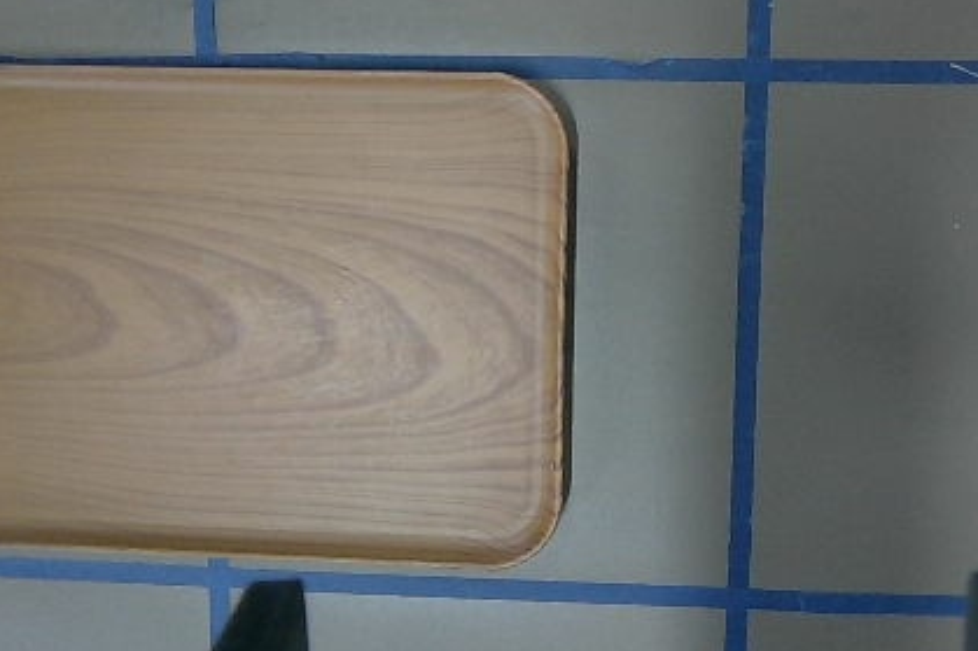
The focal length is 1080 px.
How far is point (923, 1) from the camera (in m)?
0.46
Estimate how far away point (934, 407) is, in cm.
48.2
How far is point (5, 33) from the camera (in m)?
0.49
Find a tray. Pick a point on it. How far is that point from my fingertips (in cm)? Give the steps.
Where the fingertips would meet: pixel (629, 604), depth ≈ 16.0 cm
Tray: pixel (241, 311), depth ≈ 49.6 cm
Forward = object depth − fingertip depth = 49.6 − 16.0 = 33.6 cm
Right of the fingertips ≈ -15.2 cm
Down from the fingertips ≈ -1.4 cm
Straight-line distance = √(forward² + right² + down²) = √(33.6² + (-15.2)² + (-1.4)²) = 36.9 cm
